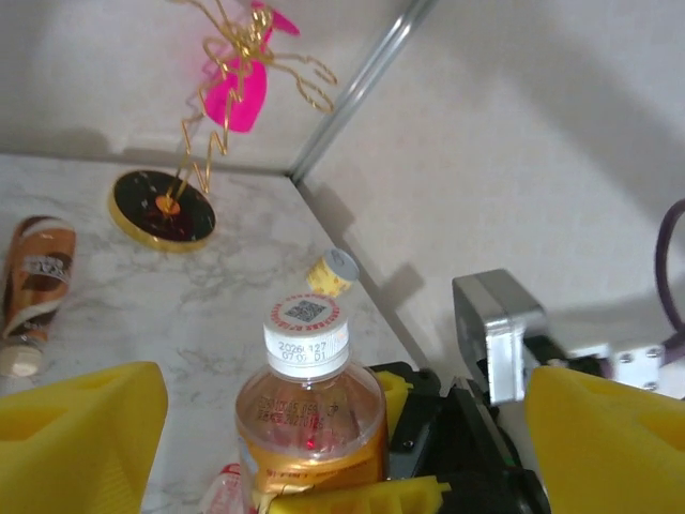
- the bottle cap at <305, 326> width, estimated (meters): 0.03
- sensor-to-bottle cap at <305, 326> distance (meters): 0.14
